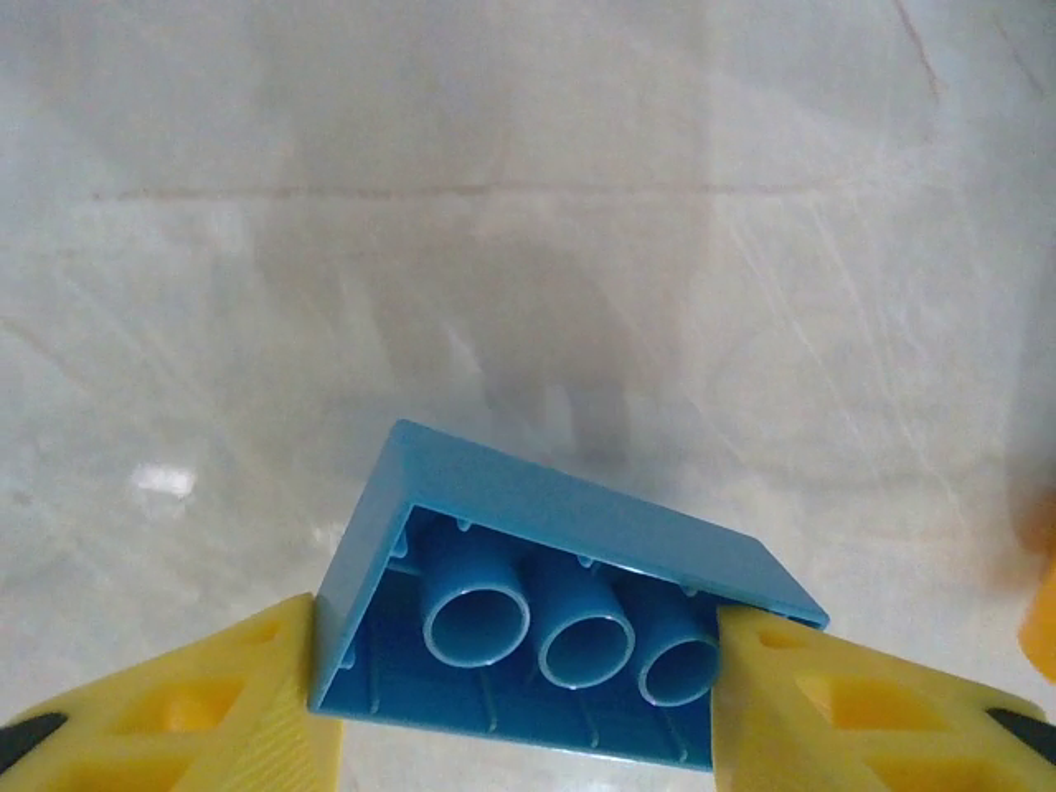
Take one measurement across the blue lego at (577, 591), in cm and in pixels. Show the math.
Physical span ≈ 3.5 cm
Opposite edges: (528, 741), (611, 490)
Apparent span = √((611 − 528)² + (741 − 490)²) = 264 px
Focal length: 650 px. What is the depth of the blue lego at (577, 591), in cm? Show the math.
Depth = focal length × physical span ÷ apparent span = 650 × 3.5 ÷ 264 = 8.6 cm
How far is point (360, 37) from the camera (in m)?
0.08
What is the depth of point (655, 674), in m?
0.09
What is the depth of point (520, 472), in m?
0.09
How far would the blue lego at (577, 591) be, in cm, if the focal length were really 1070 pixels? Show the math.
Depth = focal length × physical span ÷ apparent span = 1070 × 3.5 ÷ 264 = 14.2 cm
